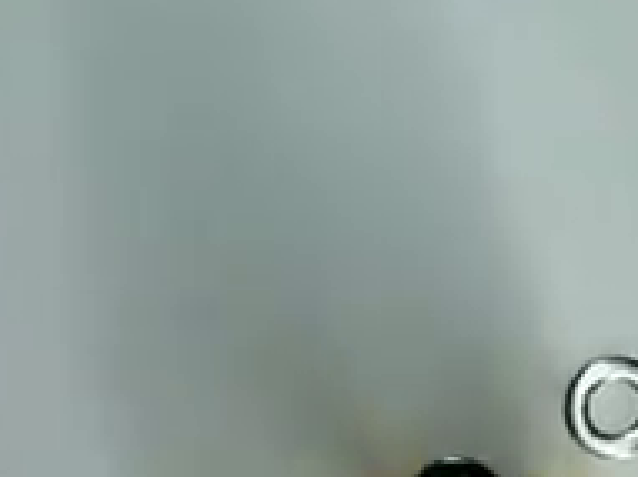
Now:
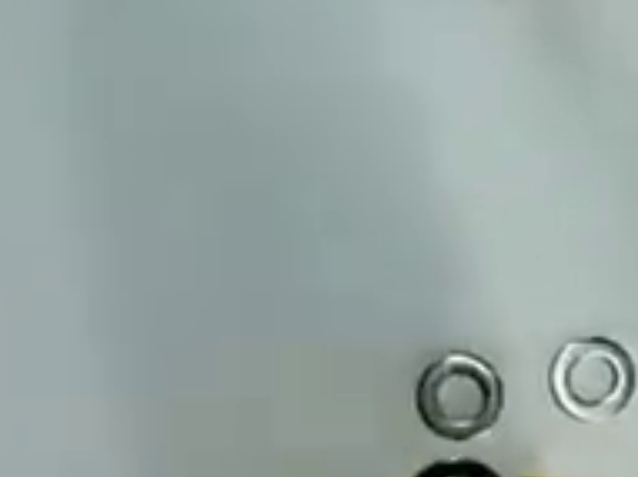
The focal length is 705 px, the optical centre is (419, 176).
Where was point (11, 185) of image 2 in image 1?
[64, 141]
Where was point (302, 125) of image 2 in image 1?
[427, 81]
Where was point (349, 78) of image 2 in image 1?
[483, 29]
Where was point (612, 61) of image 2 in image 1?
out of view
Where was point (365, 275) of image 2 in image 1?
[504, 262]
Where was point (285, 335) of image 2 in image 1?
[404, 332]
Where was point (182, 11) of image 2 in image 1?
out of view
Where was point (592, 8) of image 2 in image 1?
out of view
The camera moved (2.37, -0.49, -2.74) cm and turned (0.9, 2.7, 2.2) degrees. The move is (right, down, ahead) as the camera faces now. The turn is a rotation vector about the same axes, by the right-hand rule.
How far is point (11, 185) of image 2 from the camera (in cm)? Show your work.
In image 1: (64, 141)
Lens distortion: too large to triangulate
Depth ≈ 17.5 cm
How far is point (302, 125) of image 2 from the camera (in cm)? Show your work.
In image 1: (427, 81)
Lens distortion: small
Corrected for the turn = (427, 81) rotated by (-0.9, -2.7, -2.2) degrees = (390, 93)
Shift in x = 390 − 302 = 88 px
Pixels from centre = 390 − 419 = -29 px
Depth = (focal length × move right − pixels from centre × move ahead) / shift = (705 × 2.37 − (-29) × (-2.74)) / 88 = (1670.85 − 79.46) / 88 = 1591.39 / 88 = 18.1 cm
